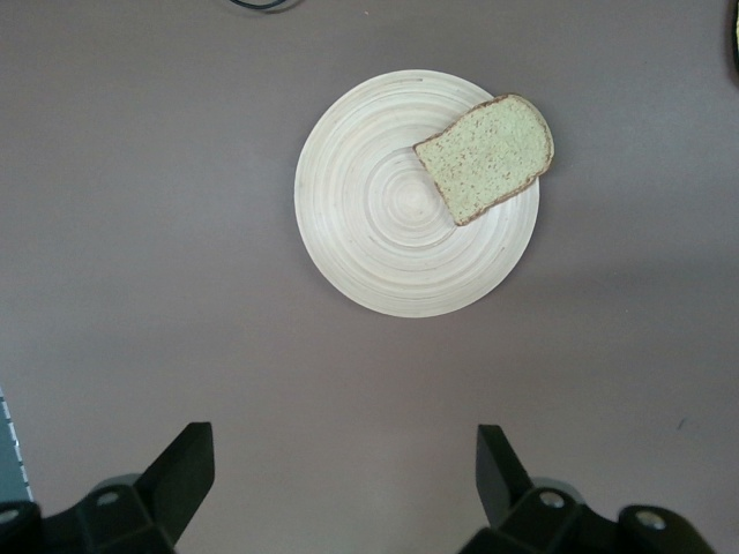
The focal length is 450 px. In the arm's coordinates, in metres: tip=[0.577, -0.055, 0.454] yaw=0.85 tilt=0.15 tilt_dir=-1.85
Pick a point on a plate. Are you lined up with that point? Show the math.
Plate: pixel (383, 239)
Spot straight below the gripper: (409, 279)
Offset right in the picture ~ -0.033 m
Offset up in the picture ~ 0.053 m
Picture right, in the arm's axes = (cos(yaw), sin(yaw)) = (cos(0.85), sin(0.85)) = (0.660, 0.751)
Picture up, in the arm's axes = (-sin(yaw), cos(yaw)) = (-0.751, 0.660)
Move = offset right * picture right + offset up * picture up = -0.033 * (0.660, 0.751) + 0.053 * (-0.751, 0.660) = (-0.062, 0.010) m
New position = tip + move = (0.577, -0.055) + (-0.062, 0.010) = (0.515, -0.045) m
Distance to move = sqrt((-0.062)**2 + 0.010**2) = 0.063 m
Lined up (within 0.02 m)? 0.063 >= 0.02, so no
